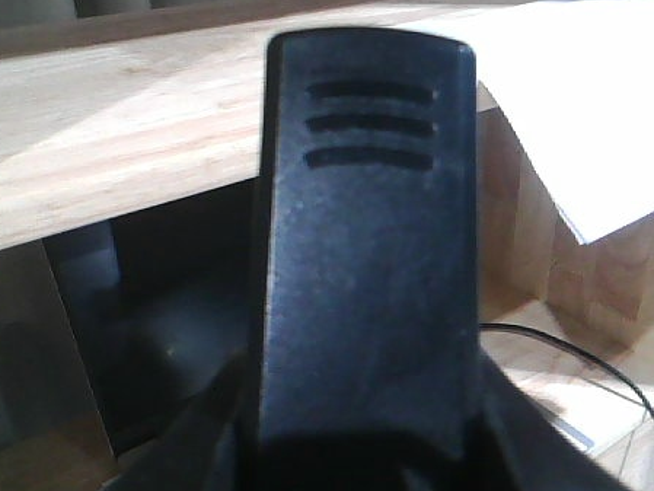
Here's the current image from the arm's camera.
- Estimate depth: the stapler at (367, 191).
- about 9.7 cm
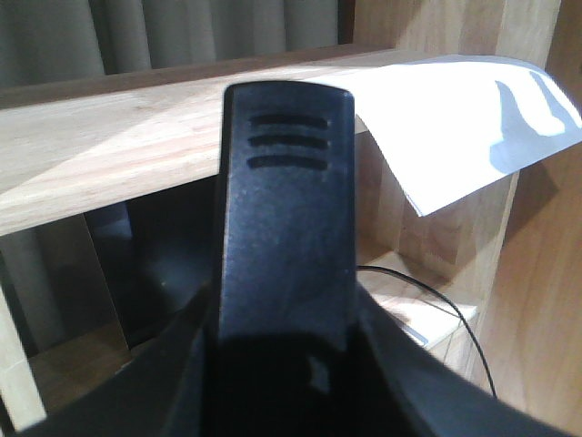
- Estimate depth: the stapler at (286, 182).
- about 9.7 cm
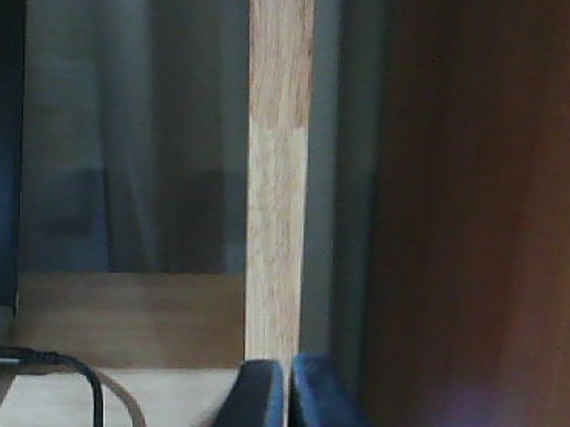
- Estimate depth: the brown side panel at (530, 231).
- about 40.7 cm
